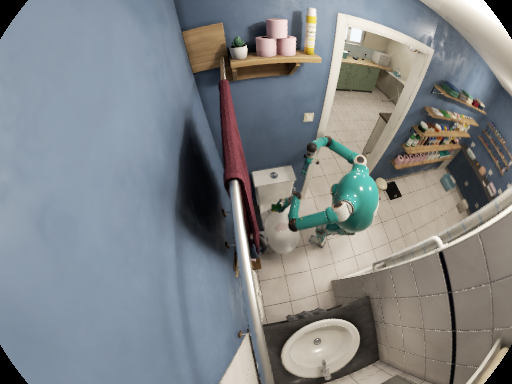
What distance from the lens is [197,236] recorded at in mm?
569

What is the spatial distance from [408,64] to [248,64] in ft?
16.412

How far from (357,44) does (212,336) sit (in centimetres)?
576.1

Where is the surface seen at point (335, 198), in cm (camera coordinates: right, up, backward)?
(56.1, -4.6, -118.4)

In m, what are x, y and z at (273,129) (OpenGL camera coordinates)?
(0.129, 0.460, -1.264)

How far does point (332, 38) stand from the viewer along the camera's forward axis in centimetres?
68.5

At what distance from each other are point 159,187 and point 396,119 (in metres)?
1.973

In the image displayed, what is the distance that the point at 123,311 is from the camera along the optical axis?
0.525 feet

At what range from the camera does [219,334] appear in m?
0.490

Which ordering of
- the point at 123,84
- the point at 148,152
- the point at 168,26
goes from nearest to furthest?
the point at 123,84
the point at 148,152
the point at 168,26

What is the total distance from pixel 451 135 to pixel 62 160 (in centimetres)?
316.0

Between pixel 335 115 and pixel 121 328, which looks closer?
pixel 121 328

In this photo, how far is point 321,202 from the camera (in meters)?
2.307

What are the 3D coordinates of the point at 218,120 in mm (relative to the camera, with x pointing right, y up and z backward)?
(-250, 476, -1114)

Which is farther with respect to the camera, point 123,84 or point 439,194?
point 439,194

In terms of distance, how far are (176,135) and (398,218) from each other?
289.0cm

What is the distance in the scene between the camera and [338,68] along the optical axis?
85.1cm

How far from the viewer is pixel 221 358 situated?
41.7 cm

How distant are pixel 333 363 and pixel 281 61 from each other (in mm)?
1861

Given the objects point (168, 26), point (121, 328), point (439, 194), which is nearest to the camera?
point (121, 328)

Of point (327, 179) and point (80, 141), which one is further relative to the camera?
point (327, 179)

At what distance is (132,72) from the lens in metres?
0.255

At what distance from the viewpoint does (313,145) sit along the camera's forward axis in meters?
1.147
